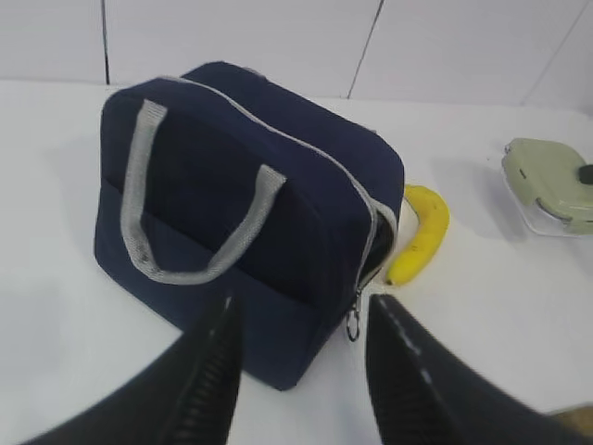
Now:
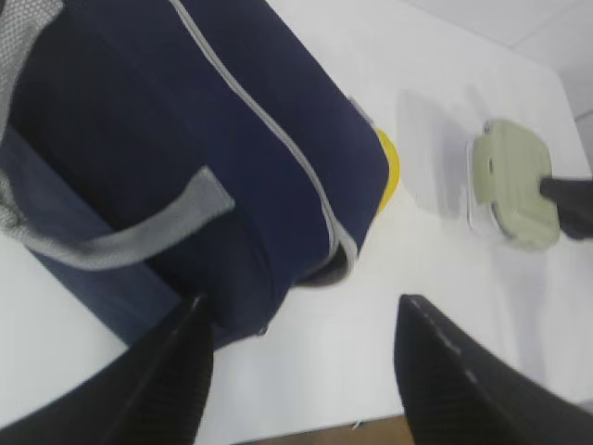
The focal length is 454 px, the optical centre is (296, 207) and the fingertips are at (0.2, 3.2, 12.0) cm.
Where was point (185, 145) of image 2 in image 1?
[249, 158]
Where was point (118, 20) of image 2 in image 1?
[195, 104]
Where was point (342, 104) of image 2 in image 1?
[350, 125]
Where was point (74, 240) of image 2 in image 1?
[196, 268]
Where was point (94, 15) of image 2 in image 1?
[181, 104]
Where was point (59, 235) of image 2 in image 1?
[186, 269]
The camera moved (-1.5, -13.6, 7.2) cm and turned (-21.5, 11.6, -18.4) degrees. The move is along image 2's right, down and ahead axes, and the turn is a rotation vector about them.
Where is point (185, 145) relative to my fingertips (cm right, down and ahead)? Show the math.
In image 1: (249, 158)
Lens distortion: small
Corrected for the turn = (249, 158) rotated by (21.5, -11.6, 18.4) degrees = (193, -67)
Parallax in y = -67 - 145 = -212 px
Pixels from centre = -67 - 207 = -274 px
Depth = (focal length * move down - pixels from centre * move ahead) / parallax = (454 * (-13.6) - (-274) * 7.2) / (-212) = (-6174.4 - (-1972.8)) / (-212) = -4201.6 / (-212) = 19.8 cm
Right of the camera = (x - centre x) * depth / focal length = (185 - 296) * 19.8 / 454 = -4.8 cm
Down from the camera = (y - centre y) * depth / focal length = (145 - 207) * 19.8 / 454 = -2.7 cm
Offset = (right, down, depth) - fingertips = (-4.8, -2.7, 19.8) - (0.2, 3.2, 12.0) = (-5.0, -5.9, 7.8) cm
Is that point where the fingertips would close? no
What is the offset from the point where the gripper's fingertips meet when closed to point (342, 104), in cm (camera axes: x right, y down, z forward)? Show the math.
In image 1: (350, 125)
Lens distortion: small
Corrected for the turn = (350, 125) rotated by (21.5, -11.6, 18.4) degrees = (316, -59)
Parallax in y = -59 - 104 = -163 px
Pixels from centre = -59 - 207 = -266 px
Depth = (focal length * move down - pixels from centre * move ahead) / parallax = (454 * (-13.6) - (-266) * 7.2) / (-163) = (-6174.4 - (-1915.2)) / (-163) = -4259.2 / (-163) = 26.1 cm
Right of the camera = (x - centre x) * depth / focal length = (342 - 296) * 26.1 / 454 = 2.6 cm
Down from the camera = (y - centre y) * depth / focal length = (104 - 207) * 26.1 / 454 = -5.9 cm
Offset = (right, down, depth) - fingertips = (2.6, -5.9, 26.1) - (0.2, 3.2, 12.0) = (2.4, -9.1, 14.1) cm
Is that point where the fingertips would close? no
